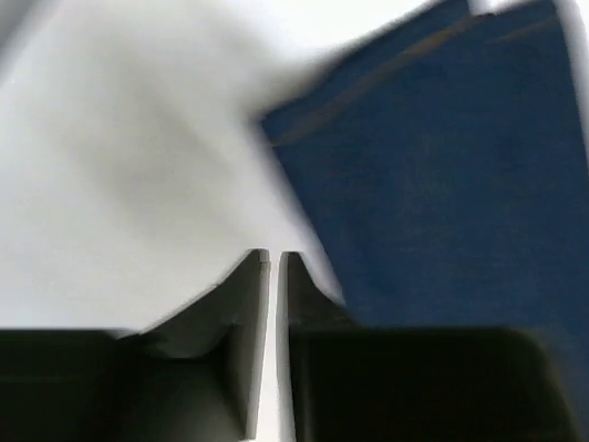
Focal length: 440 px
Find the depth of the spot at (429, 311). That's 11.5 in.
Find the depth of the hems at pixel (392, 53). That's 8.6 in.
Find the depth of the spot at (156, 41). That's 8.2 in.
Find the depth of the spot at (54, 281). That's 10.5 in.
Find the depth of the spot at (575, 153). That's 9.7 in.
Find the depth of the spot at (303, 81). That's 8.7 in.
